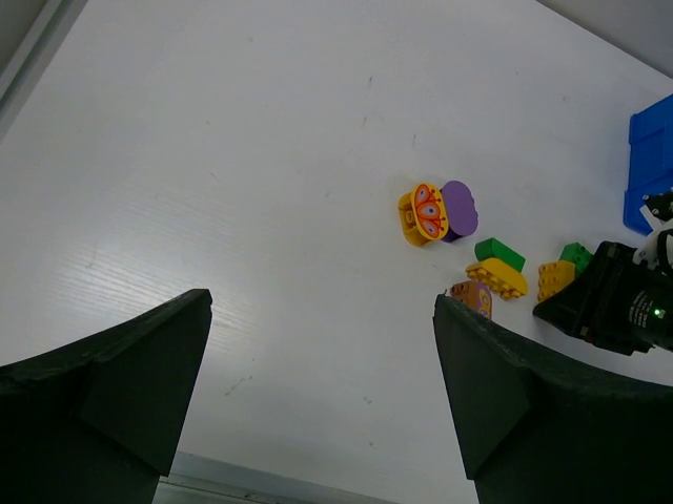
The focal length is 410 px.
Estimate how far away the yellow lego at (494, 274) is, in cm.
45.9
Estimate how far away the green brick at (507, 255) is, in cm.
44.2
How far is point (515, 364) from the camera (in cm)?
8.2
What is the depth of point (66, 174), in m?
0.36
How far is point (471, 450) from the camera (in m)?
0.11
